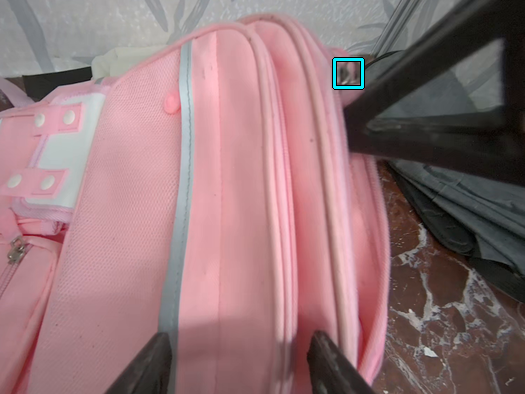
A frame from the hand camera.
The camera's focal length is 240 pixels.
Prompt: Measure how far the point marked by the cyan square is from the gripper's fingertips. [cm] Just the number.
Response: 11.6

